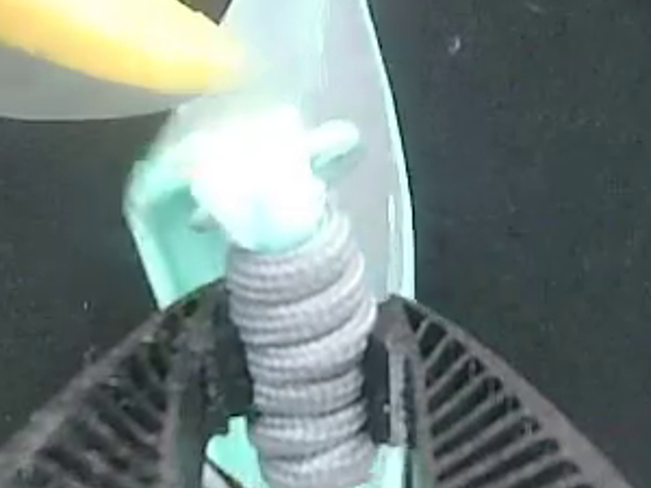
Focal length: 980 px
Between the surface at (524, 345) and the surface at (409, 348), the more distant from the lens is the surface at (524, 345).
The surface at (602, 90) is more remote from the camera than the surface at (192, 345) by 11.6 in.
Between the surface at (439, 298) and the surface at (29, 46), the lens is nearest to the surface at (29, 46).
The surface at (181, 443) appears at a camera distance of 4.2 in.
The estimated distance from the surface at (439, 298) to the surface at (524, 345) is 1.5 in.
